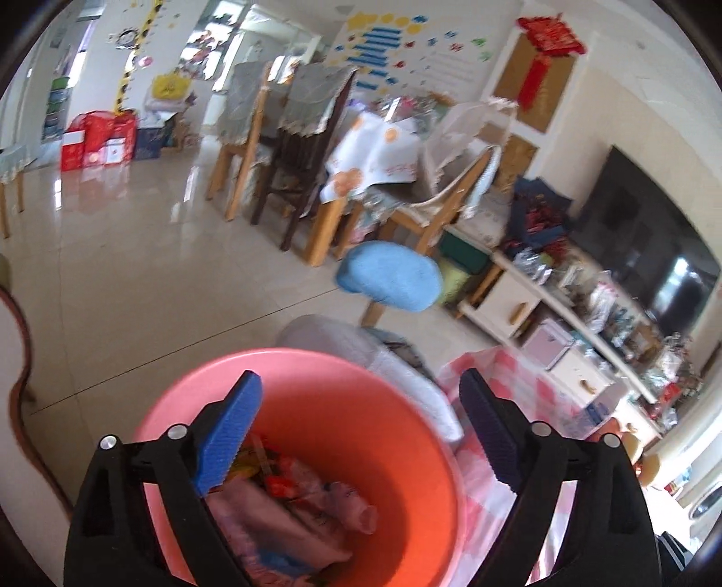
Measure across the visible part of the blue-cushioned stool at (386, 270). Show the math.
Real size: about 15.8 cm
Endpoints: (377, 240), (397, 307)
Size in the image = sqrt((397 - 377)^2 + (307 - 240)^2) = 70 px
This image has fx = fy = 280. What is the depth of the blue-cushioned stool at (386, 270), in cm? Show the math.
Depth = focal length * real size / size in the image = 280 * 15.8 / 70 = 63.2 cm
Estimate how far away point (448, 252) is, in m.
1.523
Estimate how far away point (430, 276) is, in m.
0.646
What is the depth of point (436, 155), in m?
1.036
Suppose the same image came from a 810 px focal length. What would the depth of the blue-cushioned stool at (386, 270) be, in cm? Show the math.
Depth = focal length * real size / size in the image = 810 * 15.8 / 70 = 182.8 cm
